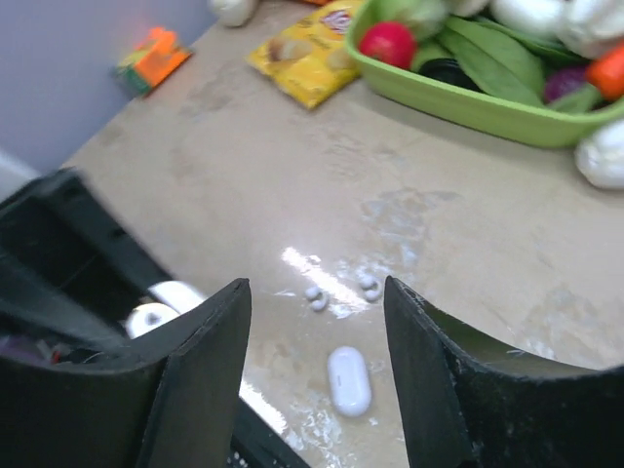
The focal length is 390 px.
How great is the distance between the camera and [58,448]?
4.4cm

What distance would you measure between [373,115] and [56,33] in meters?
0.51

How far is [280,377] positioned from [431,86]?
0.37 meters

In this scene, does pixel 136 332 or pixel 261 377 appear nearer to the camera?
pixel 136 332

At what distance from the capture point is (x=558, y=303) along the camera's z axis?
386 millimetres

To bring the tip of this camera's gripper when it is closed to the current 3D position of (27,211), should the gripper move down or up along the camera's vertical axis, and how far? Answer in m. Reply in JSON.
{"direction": "up", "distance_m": 0.033}

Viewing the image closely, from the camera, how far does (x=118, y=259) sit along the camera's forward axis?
20.9cm

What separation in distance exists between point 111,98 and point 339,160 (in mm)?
473

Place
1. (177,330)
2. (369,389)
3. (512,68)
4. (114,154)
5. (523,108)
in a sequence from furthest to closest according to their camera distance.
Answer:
(114,154), (512,68), (523,108), (369,389), (177,330)

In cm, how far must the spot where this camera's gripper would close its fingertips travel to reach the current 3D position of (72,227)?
14.7

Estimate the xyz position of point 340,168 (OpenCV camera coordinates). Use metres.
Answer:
(0.028, -0.096, 0.516)

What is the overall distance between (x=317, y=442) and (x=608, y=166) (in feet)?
1.33

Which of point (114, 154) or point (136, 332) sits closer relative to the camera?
point (136, 332)

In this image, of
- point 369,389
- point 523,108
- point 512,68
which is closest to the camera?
point 369,389

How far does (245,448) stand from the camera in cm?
39.1

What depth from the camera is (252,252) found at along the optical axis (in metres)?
0.49

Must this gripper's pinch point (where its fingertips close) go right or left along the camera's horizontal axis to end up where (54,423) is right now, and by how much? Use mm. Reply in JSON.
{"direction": "left", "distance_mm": 29}

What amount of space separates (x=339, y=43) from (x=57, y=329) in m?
0.55

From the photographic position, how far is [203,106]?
0.63 meters

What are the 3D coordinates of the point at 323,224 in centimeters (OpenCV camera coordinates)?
(0.4, -1.9, 48.6)

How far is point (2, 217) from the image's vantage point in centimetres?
18.7

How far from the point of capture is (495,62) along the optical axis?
47.3 centimetres

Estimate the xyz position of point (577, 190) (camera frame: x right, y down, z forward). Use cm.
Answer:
(29.4, -5.6, 43.2)

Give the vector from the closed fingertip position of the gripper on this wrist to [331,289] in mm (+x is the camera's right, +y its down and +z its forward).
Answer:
(14, 39, 296)

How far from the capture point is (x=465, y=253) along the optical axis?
0.43m

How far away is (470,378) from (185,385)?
0.175 feet

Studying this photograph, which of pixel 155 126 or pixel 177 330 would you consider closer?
pixel 177 330
